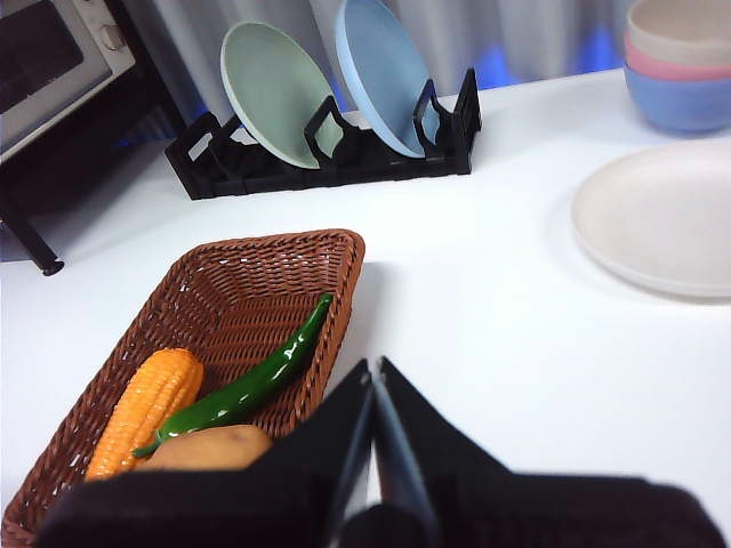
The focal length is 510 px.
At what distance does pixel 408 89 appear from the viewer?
2.141 feet

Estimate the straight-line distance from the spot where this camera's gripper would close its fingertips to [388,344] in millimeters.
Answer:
323

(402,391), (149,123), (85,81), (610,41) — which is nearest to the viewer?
(402,391)

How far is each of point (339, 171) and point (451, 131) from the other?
149 millimetres

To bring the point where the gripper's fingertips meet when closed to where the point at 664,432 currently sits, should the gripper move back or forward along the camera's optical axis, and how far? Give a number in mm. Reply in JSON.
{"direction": "forward", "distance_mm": 205}

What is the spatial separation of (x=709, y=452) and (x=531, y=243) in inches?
9.17

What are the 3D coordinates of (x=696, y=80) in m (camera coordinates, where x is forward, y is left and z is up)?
(0.480, -0.299, 0.179)

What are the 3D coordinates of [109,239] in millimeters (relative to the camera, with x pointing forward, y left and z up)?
(717, 368, 46)

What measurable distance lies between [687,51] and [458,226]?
0.26m

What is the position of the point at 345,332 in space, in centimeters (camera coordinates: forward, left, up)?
(46.7, 2.7, -5.5)

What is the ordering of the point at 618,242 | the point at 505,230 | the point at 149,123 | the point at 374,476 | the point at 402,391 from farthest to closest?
1. the point at 149,123
2. the point at 505,230
3. the point at 618,242
4. the point at 374,476
5. the point at 402,391

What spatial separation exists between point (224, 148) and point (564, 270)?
1.639ft

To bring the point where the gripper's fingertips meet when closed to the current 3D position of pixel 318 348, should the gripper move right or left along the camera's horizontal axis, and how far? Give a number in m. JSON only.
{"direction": "left", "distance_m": 0.041}

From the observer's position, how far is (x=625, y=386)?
358 millimetres

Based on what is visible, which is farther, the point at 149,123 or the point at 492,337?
the point at 149,123

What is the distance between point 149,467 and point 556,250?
37.4 centimetres

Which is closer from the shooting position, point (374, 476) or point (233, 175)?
point (374, 476)

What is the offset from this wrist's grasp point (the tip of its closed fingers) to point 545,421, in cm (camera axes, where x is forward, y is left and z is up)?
(23.2, -11.6, -7.3)

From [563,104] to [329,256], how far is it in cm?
40.8

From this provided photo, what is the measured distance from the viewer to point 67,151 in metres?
0.71

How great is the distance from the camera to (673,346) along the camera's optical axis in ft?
1.22

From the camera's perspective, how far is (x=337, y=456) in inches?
3.26

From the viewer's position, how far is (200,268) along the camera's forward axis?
19.85 inches

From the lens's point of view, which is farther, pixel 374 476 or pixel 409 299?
pixel 409 299

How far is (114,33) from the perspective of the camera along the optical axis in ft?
2.62

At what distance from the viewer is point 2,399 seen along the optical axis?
518 mm

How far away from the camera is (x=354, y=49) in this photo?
0.55 metres
